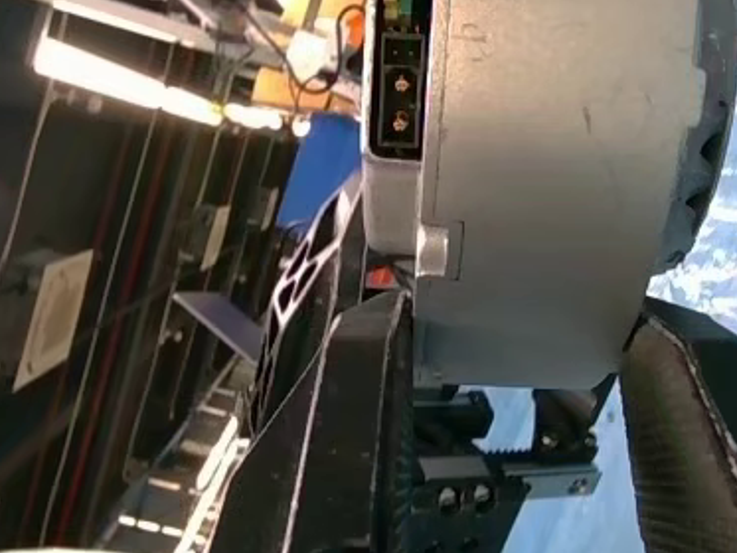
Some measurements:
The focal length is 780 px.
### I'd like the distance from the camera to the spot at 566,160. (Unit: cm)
7.8 cm.

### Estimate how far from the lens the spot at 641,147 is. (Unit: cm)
7.7 cm.

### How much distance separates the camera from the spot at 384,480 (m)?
0.067 m.

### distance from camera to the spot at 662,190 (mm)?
78 mm.

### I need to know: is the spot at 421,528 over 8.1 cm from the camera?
Yes.

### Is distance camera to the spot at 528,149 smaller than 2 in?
No.

